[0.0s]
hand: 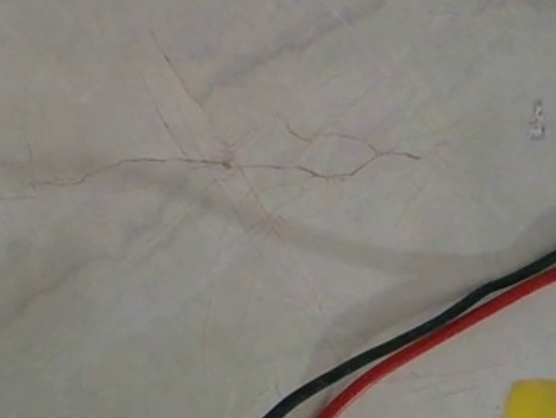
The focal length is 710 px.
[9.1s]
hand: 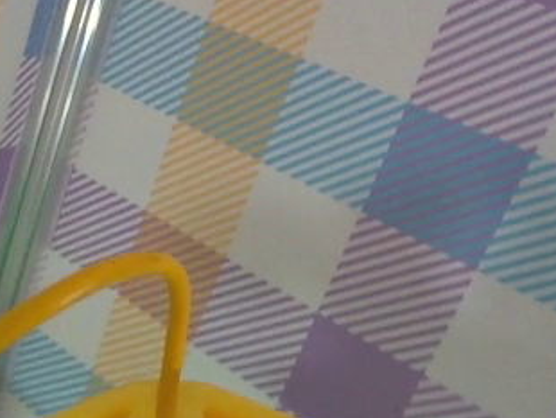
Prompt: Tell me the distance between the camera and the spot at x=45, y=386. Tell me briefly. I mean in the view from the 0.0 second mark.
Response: 15.2cm.

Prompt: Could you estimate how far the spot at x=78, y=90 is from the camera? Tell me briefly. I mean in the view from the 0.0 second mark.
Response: Roughly 16.2cm from the viewpoint.

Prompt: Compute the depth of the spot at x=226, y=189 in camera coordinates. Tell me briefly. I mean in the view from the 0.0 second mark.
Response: Close to 17.1cm.

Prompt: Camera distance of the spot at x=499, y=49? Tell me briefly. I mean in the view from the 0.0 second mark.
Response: It's 20.3cm away.

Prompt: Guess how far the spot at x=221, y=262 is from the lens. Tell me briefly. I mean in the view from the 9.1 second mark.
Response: The camera is 59.6cm from the spot at x=221, y=262.

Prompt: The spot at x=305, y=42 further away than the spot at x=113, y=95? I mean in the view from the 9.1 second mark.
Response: no

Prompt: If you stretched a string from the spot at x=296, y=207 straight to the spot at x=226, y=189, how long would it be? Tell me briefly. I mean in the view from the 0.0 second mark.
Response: That's roughly 1.8cm.

